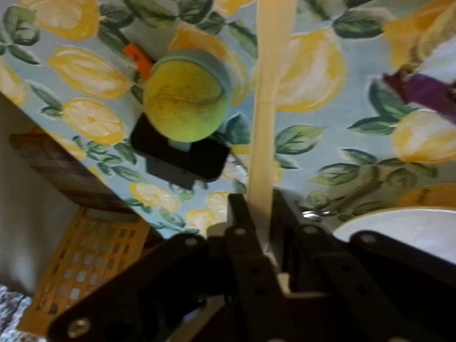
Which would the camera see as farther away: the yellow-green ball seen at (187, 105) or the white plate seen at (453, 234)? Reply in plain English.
The white plate, I'd say.
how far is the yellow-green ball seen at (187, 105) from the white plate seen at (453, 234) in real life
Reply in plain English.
Best guess: 32.1 cm.
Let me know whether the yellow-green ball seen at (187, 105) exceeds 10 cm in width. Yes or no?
No
